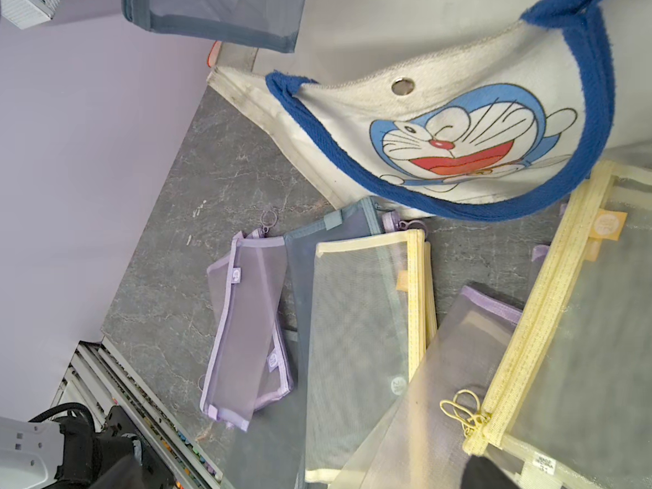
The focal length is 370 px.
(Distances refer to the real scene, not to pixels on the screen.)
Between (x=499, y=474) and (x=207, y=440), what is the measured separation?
46.8cm

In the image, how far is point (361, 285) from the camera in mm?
380

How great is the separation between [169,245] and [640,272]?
631mm

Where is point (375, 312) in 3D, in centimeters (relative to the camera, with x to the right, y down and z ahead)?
(4.8, 6.4, 36.9)

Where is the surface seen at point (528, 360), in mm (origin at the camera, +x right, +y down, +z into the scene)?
(152, 83, 288)

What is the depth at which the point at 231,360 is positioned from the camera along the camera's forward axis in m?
0.476

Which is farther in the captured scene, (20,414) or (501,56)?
(20,414)

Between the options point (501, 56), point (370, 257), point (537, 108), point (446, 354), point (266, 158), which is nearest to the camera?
point (501, 56)

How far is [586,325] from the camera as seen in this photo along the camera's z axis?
10.93 inches

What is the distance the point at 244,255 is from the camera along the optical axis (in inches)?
20.78

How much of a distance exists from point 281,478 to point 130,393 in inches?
13.28

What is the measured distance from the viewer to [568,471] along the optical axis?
247mm

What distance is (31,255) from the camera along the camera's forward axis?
2.061 ft

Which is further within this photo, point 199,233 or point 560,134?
point 199,233

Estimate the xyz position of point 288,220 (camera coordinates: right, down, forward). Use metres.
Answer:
(-0.054, -0.029, 0.517)

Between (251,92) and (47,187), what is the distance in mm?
555

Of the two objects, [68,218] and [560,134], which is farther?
[68,218]

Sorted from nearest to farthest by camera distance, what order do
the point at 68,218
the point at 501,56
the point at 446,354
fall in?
1. the point at 501,56
2. the point at 446,354
3. the point at 68,218

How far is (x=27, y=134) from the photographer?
58.9 cm

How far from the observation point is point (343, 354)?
1.225 ft

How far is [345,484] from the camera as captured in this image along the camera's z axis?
0.320 m

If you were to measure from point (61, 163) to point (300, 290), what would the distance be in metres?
0.518

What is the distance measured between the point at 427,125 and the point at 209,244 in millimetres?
441
